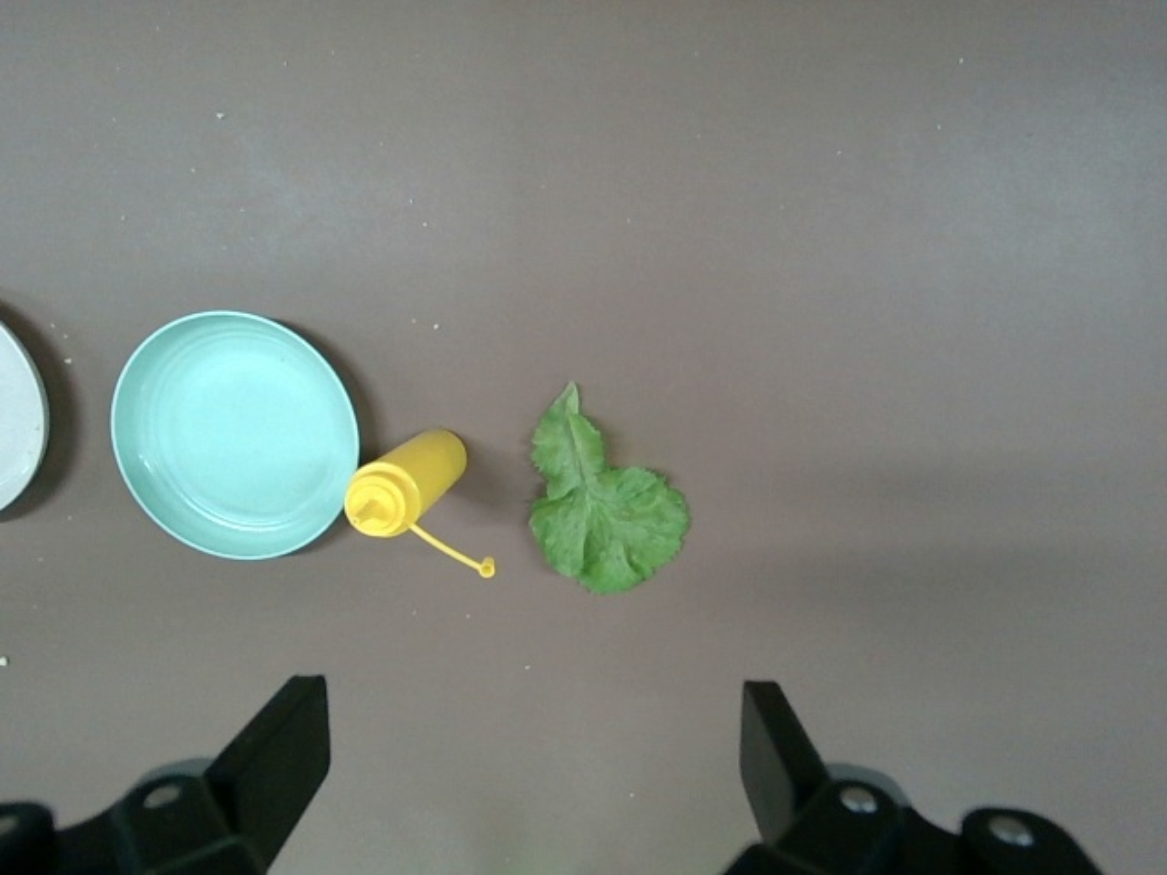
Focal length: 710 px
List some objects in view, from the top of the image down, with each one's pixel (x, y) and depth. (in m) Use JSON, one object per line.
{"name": "white plate", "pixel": [24, 427], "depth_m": 0.567}
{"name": "turquoise plate", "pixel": [232, 432], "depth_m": 0.568}
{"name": "yellow squeeze bottle", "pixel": [387, 496], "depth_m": 0.418}
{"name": "green leaf", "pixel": [604, 527], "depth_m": 0.564}

